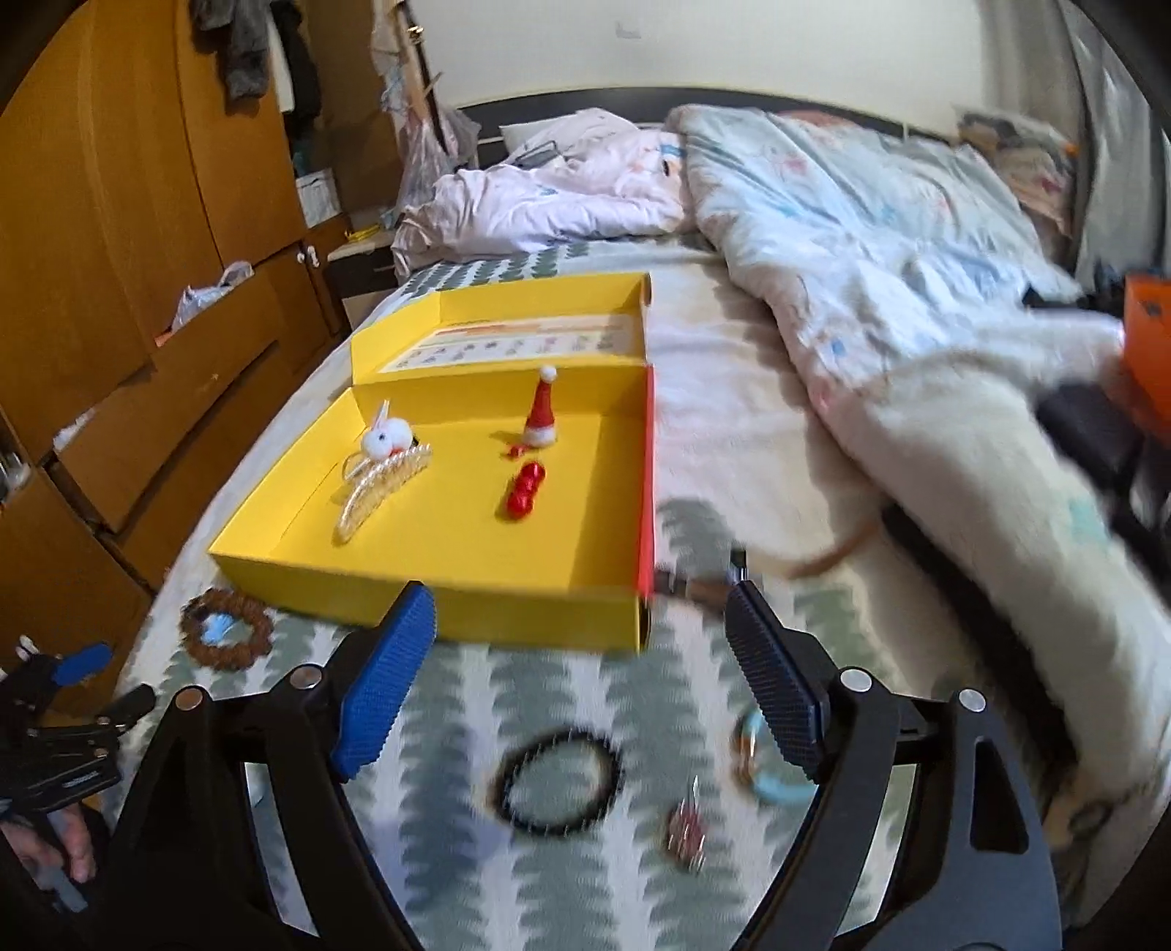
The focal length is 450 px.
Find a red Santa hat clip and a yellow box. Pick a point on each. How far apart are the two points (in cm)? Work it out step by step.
Red Santa hat clip: at (539, 427), depth ≈ 38.3 cm
Yellow box: at (563, 576), depth ≈ 28.4 cm
Offset in the image plane ≈ 10.6 cm
Depth offset = 38.3 − 28.4 = 9.9 cm
Total distance = √(offset in the image plane² + depth offset²) = √(10.6² + 9.9²) = 14.5 cm
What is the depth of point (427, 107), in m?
1.033
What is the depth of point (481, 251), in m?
0.887
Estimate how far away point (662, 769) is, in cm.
19.5
